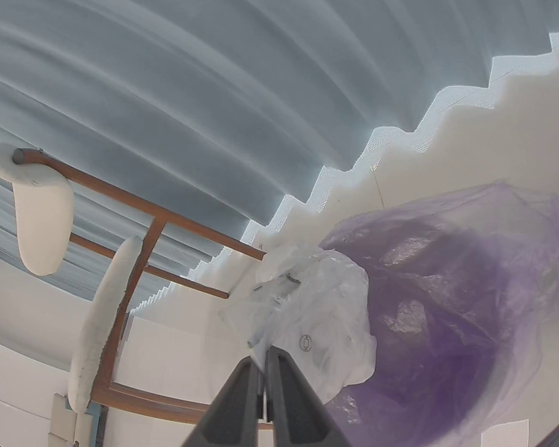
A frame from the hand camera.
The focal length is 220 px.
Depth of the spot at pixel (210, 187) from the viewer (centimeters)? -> I'd say 72.8 centimeters.
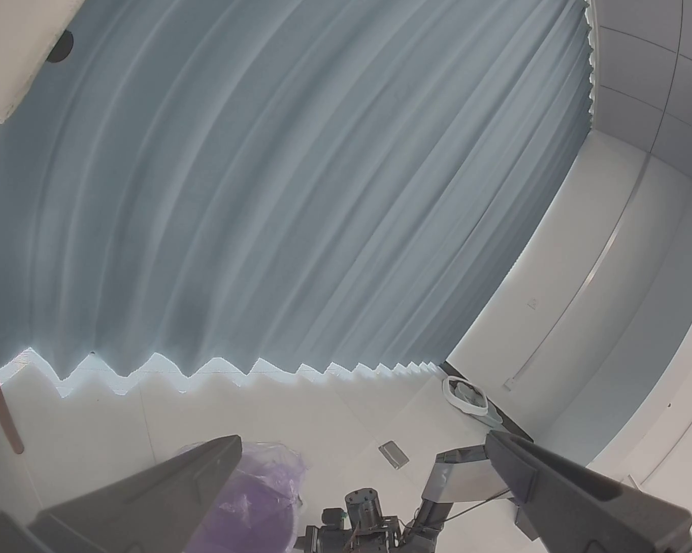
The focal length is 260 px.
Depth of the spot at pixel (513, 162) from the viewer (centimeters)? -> I'd say 121.8 centimeters.
